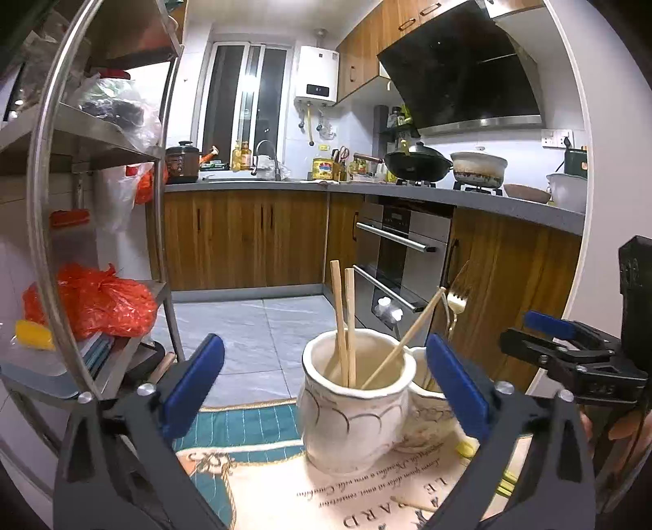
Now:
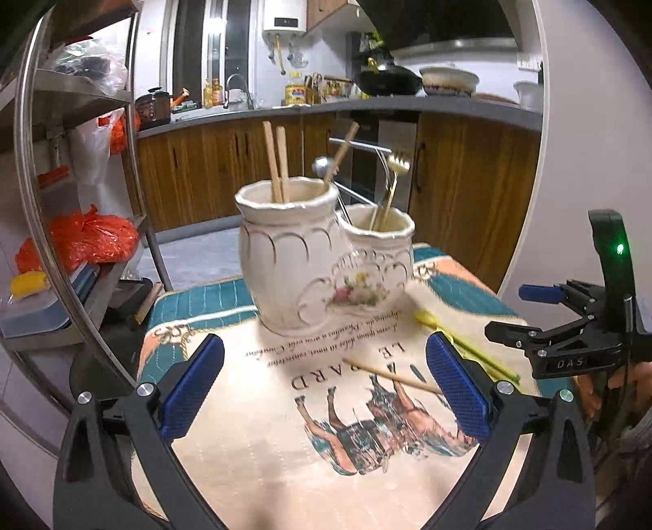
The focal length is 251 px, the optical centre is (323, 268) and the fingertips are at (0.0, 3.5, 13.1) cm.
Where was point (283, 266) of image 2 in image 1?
[355, 439]
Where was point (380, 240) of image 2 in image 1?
[443, 400]
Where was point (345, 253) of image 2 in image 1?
[409, 414]
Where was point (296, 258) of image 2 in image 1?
[369, 433]
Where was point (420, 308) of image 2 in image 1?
[460, 440]
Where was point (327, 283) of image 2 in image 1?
[390, 445]
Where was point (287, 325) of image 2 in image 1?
[340, 471]
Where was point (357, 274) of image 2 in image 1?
[416, 429]
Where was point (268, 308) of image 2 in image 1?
[324, 457]
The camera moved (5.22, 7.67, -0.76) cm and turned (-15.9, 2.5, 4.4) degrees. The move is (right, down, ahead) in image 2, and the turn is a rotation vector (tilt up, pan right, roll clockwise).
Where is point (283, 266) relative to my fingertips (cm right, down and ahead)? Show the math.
Same point in image 1: (355, 439)
Lens distortion: too large to triangulate
Depth by eye: about 18.4 cm
Right of the camera = (x - centre x) * depth / focal length = (283 - 323) * 18.4 / 251 = -2.9 cm
Down from the camera = (y - centre y) * depth / focal length = (266 - 268) * 18.4 / 251 = -0.1 cm
Offset = (right, down, depth) - fingertips = (-2.9, -0.1, 18.4) - (0.0, 3.5, 13.1) = (-2.9, -3.6, 5.3) cm
Between the fingers? no
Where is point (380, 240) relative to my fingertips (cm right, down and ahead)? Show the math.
Same point in image 1: (443, 400)
Lens distortion: too large to triangulate
Depth by eye: about 21.0 cm
Right of the camera = (x - centre x) * depth / focal length = (380 - 323) * 21.0 / 251 = 4.8 cm
Down from the camera = (y - centre y) * depth / focal length = (240 - 268) * 21.0 / 251 = -2.3 cm
Offset = (right, down, depth) - fingertips = (4.8, -2.3, 21.0) - (0.0, 3.5, 13.1) = (4.8, -5.8, 7.9) cm
Between the fingers? no
